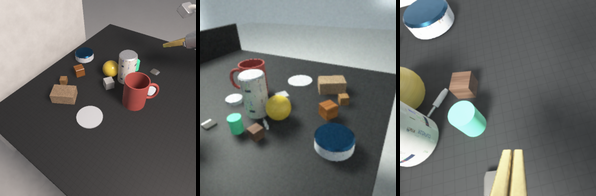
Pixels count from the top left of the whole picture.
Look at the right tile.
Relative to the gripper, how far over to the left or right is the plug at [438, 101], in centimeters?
Left 12.0 cm
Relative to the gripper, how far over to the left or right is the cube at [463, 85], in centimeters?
Left 7.7 cm
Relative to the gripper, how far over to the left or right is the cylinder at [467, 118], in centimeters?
Left 5.9 cm
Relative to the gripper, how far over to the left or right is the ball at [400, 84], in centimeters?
Left 14.9 cm
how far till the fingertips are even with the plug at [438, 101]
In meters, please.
0.145 m
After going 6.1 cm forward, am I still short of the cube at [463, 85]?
Yes
